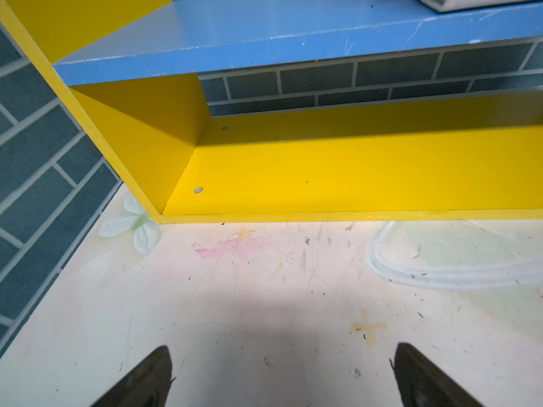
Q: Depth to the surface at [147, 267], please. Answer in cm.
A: about 22.6cm
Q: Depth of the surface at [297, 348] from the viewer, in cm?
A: about 15.6cm
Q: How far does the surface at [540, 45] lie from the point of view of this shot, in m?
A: about 0.331m
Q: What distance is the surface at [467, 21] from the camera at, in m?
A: about 0.112m
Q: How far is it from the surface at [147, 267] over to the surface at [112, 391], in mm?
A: about 173mm
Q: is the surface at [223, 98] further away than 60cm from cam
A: no
